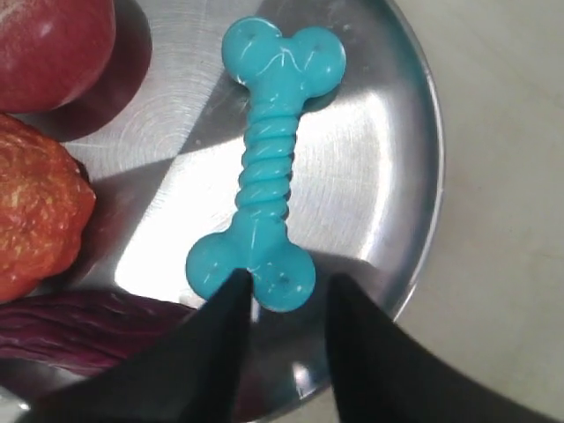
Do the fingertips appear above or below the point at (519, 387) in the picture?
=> above
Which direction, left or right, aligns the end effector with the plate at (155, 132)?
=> left
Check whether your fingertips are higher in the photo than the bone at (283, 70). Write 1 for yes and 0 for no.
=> 0
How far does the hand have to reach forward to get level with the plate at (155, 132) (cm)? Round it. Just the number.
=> 12
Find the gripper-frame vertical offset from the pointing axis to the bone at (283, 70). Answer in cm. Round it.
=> up 6
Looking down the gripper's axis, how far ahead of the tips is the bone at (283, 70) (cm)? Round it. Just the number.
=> 10
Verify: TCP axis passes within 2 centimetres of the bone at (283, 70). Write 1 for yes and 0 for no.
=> 0
